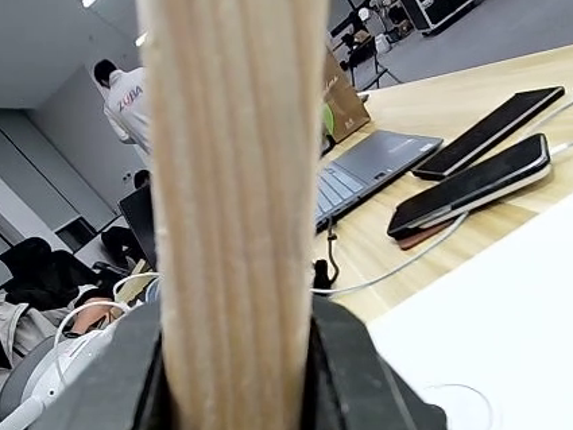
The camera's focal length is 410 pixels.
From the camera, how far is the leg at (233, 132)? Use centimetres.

6.1

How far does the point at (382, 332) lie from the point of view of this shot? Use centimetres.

33.7

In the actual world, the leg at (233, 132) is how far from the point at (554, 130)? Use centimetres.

51.7

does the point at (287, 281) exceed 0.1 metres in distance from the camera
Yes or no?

No.

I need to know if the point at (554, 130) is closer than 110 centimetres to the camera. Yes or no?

Yes.

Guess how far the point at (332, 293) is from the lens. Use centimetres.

46.1

